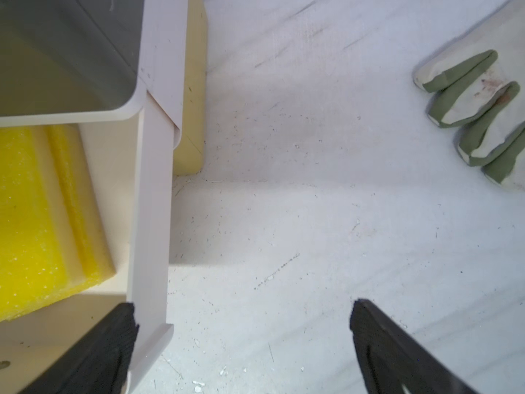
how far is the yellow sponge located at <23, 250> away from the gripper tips 14.0 centimetres
